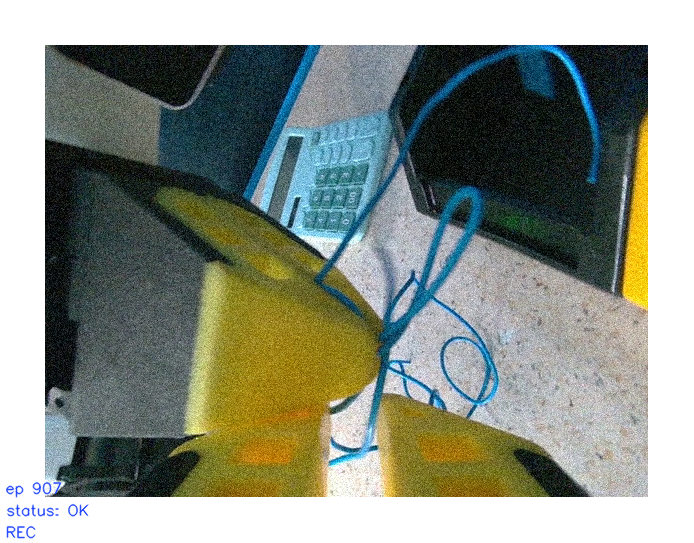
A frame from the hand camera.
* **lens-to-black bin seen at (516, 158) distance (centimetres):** 21.1
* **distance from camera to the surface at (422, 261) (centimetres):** 25.3
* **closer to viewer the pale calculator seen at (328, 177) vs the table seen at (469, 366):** table
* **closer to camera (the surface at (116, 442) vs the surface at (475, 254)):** surface at (475, 254)
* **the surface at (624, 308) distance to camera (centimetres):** 15.5
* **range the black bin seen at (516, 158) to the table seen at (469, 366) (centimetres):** 12.2
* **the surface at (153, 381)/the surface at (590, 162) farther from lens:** surface at (590, 162)
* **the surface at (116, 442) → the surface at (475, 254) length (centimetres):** 39.9
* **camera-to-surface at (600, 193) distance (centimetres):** 11.5
